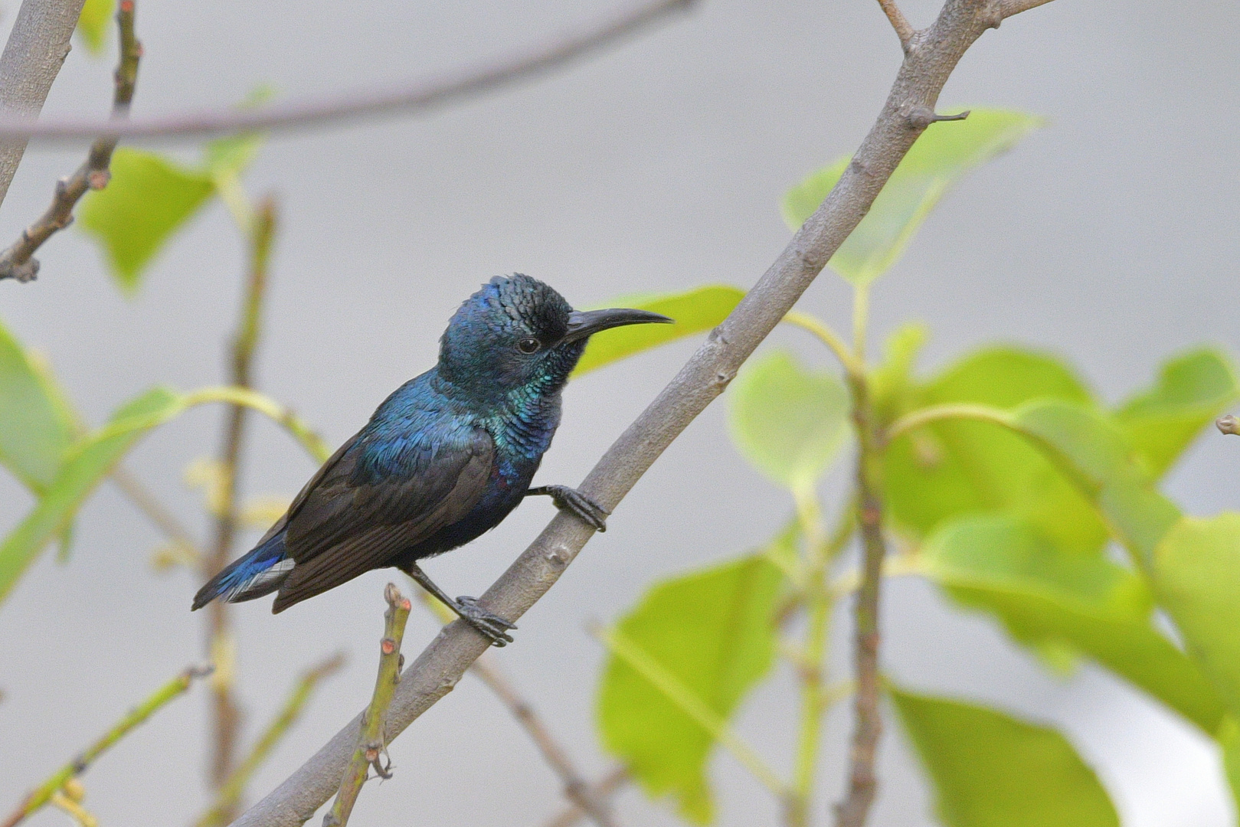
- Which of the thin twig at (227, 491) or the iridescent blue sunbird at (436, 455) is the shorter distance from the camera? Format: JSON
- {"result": "iridescent blue sunbird"}
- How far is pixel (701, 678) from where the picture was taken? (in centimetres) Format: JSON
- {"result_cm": 41.8}
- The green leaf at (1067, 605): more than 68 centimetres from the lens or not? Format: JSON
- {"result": false}
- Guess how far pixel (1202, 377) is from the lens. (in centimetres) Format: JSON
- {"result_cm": 37.8}
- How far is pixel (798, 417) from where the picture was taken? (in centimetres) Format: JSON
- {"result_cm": 40.8}
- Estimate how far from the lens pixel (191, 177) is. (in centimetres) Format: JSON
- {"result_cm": 39.7}
